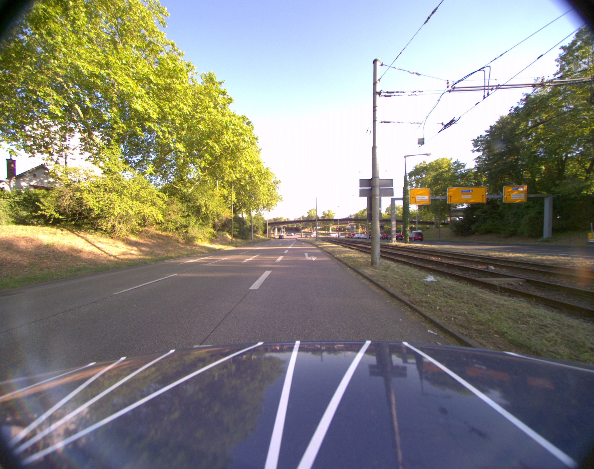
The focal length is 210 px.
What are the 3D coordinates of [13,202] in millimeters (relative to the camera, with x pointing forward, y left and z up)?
(14836, 20229, 2426)

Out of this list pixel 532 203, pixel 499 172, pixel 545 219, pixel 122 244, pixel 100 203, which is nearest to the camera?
pixel 100 203

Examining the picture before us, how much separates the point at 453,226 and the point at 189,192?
47605 millimetres

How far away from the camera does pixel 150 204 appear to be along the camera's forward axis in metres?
16.5

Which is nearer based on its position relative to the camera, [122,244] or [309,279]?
[309,279]

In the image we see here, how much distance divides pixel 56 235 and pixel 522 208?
5150cm

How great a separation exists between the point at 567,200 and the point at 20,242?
50.9 meters

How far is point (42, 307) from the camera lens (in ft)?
17.7

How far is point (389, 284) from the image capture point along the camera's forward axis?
5.90 metres

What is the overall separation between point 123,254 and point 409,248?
77.2ft

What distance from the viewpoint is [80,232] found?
48.5 feet

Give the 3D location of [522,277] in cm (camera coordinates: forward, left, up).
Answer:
(739, -795, -146)

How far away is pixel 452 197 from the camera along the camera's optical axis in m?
25.7

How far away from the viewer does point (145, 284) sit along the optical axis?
7.72 metres

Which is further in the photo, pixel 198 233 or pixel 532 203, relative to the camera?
pixel 532 203

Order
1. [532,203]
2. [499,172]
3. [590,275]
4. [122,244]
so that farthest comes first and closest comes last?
[499,172]
[532,203]
[122,244]
[590,275]

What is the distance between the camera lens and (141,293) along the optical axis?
649cm

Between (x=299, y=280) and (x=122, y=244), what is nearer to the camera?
(x=299, y=280)

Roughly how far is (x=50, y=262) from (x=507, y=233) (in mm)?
48352

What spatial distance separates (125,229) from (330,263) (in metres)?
15.0

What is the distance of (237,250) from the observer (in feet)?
75.7

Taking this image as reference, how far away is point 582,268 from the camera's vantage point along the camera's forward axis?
8.04m

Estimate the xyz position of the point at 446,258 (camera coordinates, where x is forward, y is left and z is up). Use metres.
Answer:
(12.08, -8.57, -1.27)
